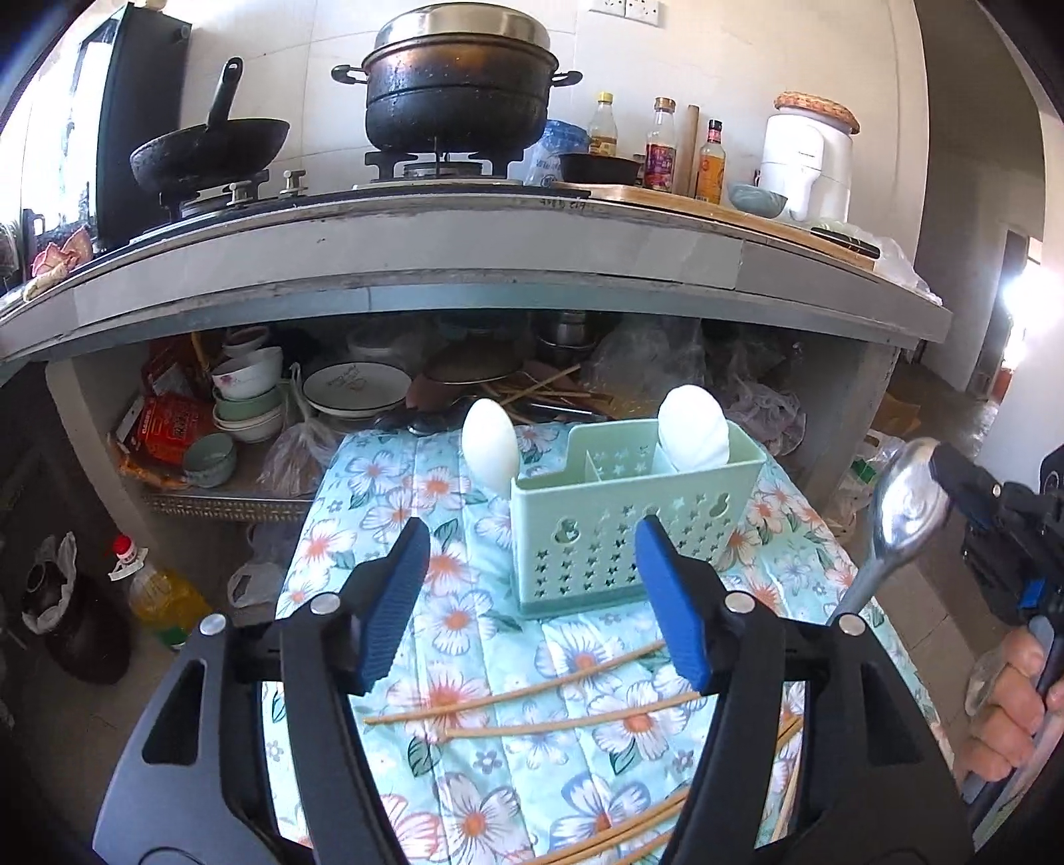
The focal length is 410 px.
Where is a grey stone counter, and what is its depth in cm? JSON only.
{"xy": [465, 247], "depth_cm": 32.4}
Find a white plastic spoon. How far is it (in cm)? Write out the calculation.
Position in the image: (692, 429)
Edges: (687, 385), (699, 471)
Size in the image = √((699 − 687)² + (471 − 385)²) = 87 px
Real size ≈ 6.0 cm
Distance from the camera = focal length × real size ÷ size in the image = 410 × 6.0 ÷ 87 = 28.3 cm
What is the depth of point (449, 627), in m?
0.28
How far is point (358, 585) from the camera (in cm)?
7.9
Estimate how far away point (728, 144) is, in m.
0.75
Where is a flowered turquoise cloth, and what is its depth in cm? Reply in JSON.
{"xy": [457, 618], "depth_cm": 29.3}
